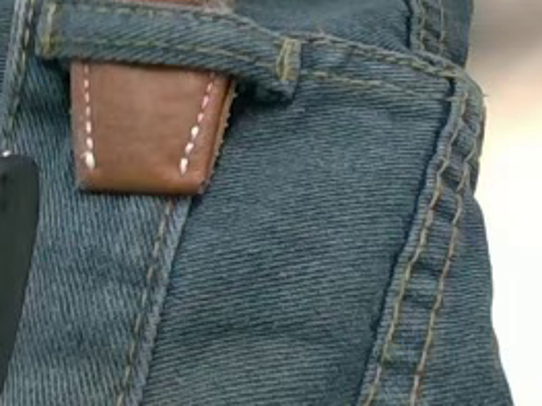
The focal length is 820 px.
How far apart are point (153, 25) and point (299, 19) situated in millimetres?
43

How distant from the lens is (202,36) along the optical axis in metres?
0.15

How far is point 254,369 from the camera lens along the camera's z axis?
5.32 inches

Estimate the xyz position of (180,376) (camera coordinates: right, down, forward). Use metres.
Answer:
(-0.015, 0.028, 0.132)

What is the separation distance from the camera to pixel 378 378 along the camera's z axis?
14.0 cm

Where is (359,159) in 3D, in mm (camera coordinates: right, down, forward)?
(17, -8, 158)

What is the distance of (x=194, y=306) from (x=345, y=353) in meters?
0.03

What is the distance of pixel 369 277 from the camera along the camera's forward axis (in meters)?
0.15

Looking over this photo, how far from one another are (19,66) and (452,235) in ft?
0.30

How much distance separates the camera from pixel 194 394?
132 mm

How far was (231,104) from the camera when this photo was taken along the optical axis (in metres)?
0.16

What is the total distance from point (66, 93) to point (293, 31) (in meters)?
0.05

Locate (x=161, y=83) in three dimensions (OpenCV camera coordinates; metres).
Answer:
(-0.020, -0.022, 0.151)

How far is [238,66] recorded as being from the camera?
15.3 cm

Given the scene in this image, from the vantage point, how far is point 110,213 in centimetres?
14.6

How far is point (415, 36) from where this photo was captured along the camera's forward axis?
0.18 meters

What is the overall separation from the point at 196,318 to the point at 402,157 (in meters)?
0.05

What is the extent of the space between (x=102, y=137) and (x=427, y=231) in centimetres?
6.3
